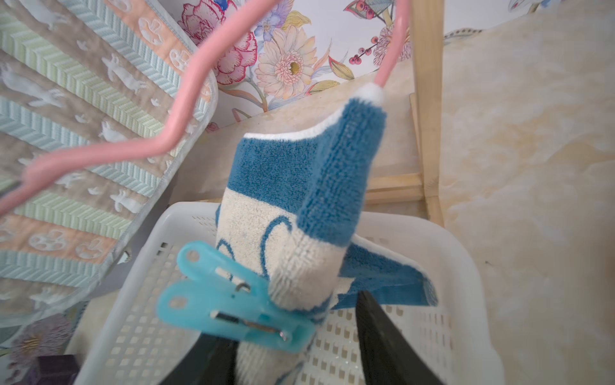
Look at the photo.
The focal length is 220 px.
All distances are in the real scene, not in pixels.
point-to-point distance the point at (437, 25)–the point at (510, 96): 24.4 centimeters
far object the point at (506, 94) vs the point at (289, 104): The point at (289, 104)
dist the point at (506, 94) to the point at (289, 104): 33.7 centimeters
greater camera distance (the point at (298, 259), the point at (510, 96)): The point at (510, 96)
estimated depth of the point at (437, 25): 9.6 centimeters
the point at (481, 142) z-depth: 24.3 centimeters
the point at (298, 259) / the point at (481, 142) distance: 27.9 centimeters
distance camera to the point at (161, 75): 25.9 centimeters
